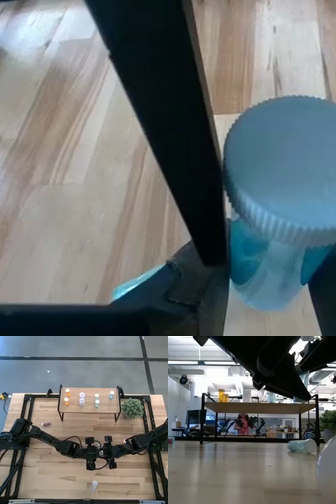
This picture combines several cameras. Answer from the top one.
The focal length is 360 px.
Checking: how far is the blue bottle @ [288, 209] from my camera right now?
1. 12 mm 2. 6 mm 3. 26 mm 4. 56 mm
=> 4.
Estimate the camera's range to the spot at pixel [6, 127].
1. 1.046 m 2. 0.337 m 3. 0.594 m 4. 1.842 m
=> 2.
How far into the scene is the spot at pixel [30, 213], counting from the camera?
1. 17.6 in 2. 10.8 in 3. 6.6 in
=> 2.
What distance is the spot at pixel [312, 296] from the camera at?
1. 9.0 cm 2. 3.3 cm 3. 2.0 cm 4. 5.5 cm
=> 1.
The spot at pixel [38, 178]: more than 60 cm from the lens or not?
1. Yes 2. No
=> 2.
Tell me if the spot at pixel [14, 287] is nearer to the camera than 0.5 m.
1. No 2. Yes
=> 2.
